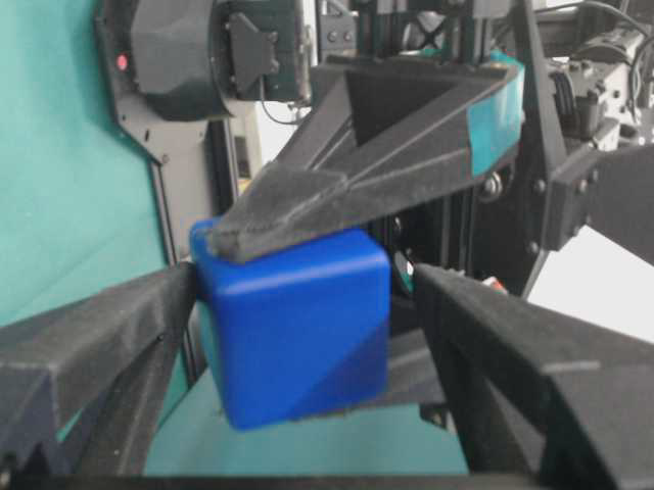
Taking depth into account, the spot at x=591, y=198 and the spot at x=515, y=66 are 2.7 inches apart.
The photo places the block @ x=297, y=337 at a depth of 5.8 inches.
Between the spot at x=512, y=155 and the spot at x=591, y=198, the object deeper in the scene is the spot at x=591, y=198.
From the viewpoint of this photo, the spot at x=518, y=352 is 3.8 inches away.
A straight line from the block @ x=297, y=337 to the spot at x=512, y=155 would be 3.7 inches long.
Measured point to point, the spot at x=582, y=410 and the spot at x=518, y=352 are 0.7 inches apart.
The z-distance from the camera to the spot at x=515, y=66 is 7.5 inches.
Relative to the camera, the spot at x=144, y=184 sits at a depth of 24.2 inches.
